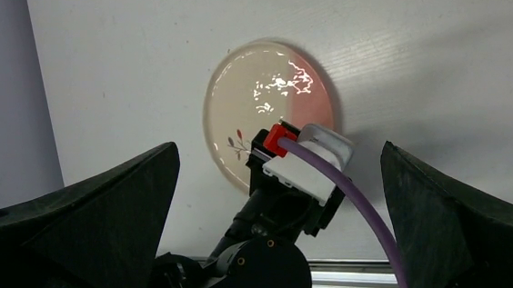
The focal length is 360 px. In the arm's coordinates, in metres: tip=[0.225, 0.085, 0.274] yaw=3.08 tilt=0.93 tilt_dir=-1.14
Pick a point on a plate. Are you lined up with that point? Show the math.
Plate: at (264, 83)
Going straight down, the gripper lands at: (424, 107)
Error right in the image: about -0.206 m
Error up in the image: about 0.023 m
Image right, in the arm's axes = (cos(yaw), sin(yaw)) = (cos(3.08), sin(3.08)) = (-0.998, 0.062)
Image up, in the arm's axes = (-sin(yaw), cos(yaw)) = (-0.062, -0.998)
Move = error right * image right + error up * image up = -0.206 * (-0.998, 0.062) + 0.023 * (-0.062, -0.998) = (0.204, -0.036) m
New position = tip + move = (0.225, 0.085) + (0.204, -0.036) = (0.429, 0.049) m
Distance to move = sqrt(0.204^2 + (-0.036)^2) = 0.207 m
Lined up (within 0.02 m)? 0.207 >= 0.02, so no
